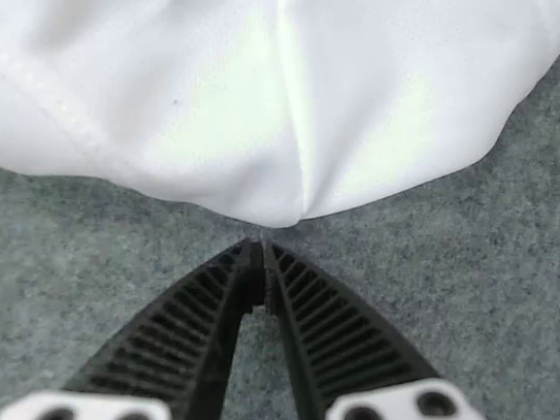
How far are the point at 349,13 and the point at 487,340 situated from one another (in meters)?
0.104

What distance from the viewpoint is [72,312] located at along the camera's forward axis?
13.3cm

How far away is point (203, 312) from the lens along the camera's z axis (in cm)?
10.1

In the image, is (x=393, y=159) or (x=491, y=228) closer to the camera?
(x=393, y=159)

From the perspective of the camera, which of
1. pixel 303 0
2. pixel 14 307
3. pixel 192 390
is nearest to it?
pixel 192 390

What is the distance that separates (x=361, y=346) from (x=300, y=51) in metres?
0.068

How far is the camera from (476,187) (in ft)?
0.470

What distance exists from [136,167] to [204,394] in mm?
54

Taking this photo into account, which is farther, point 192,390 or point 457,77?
point 457,77

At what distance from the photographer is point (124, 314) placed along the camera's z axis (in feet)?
0.440

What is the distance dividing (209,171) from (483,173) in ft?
0.283

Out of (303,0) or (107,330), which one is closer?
(303,0)

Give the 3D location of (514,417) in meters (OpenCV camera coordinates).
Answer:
(0.072, 0.063, 0.144)

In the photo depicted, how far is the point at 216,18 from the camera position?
0.107m

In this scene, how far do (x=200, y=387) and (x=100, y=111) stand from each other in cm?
6.0

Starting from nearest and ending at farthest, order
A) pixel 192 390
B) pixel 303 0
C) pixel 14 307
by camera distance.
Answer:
pixel 192 390 < pixel 303 0 < pixel 14 307

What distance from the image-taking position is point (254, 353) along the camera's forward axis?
138 millimetres

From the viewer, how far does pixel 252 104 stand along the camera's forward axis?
0.359ft

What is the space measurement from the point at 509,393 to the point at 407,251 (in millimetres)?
54

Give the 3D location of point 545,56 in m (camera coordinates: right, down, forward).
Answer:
(0.075, -0.043, 0.129)

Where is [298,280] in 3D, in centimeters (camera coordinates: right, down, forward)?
(0.4, 1.7, 11.3)

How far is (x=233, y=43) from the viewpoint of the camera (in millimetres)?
109

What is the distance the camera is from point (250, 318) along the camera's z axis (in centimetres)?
13.8
